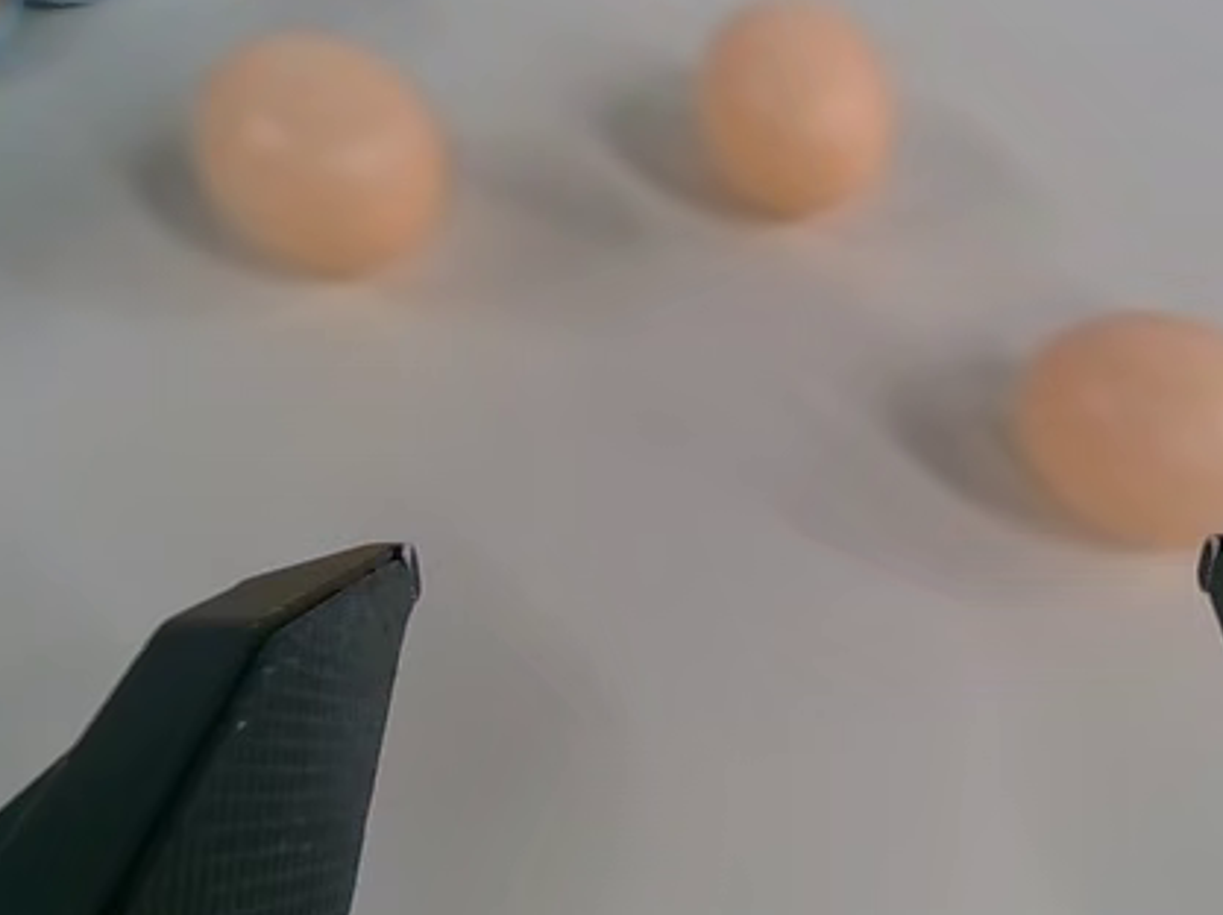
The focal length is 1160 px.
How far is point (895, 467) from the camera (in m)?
0.214
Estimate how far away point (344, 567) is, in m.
0.093
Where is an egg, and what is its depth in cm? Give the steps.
Position in the image: (796, 118)
Edge pixels: (759, 4), (827, 208)
Span in the image = sqrt((827 - 759)**2 + (208 - 4)**2) = 215 px
Physical span ~ 4.3 cm
Depth = focal length * physical span / span in the image = 1160 * 4.3 / 215 = 23.2 cm
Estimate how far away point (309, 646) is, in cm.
7.9
